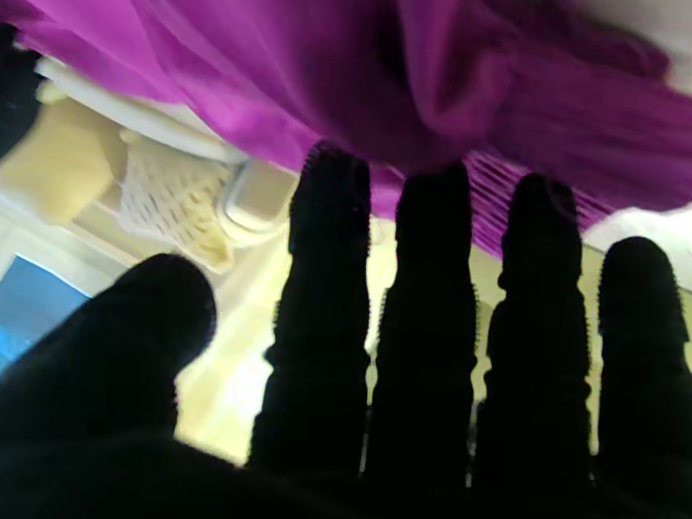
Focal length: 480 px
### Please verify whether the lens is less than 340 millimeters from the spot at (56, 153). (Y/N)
N

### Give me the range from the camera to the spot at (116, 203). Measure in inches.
The camera is 32.0 inches from the spot at (116, 203).

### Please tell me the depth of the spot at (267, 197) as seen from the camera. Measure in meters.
Somewhere near 0.790 meters.

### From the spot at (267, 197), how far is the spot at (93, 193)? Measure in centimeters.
Just about 27.8 centimeters.

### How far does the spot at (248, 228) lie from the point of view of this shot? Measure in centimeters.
Somewhere near 78.1 centimeters.

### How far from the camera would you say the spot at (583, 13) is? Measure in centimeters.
Estimated at 9.8 centimeters.

